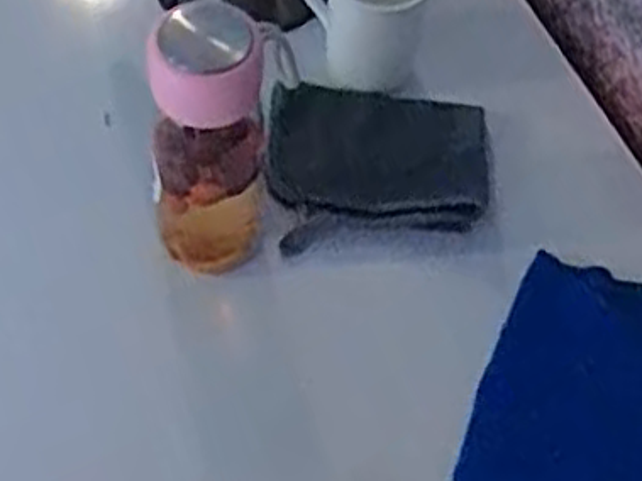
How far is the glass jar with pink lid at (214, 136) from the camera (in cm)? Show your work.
Endpoints: (216, 0), (216, 274)
True size ≈ 16.3 cm
Size in the image = 274 - 0 = 274 px
Focal length ≈ 1040 px
Depth = focal length · true size / size in the image = 1040 · 16.3 / 274 = 61.9 cm
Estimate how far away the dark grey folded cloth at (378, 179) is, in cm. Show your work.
Endpoints: (265, 169), (490, 169)
True size ≈ 15.9 cm
Size in the image = 490 - 265 = 225 px
Depth = focal length · true size / size in the image = 1040 · 15.9 / 225 = 73.5 cm
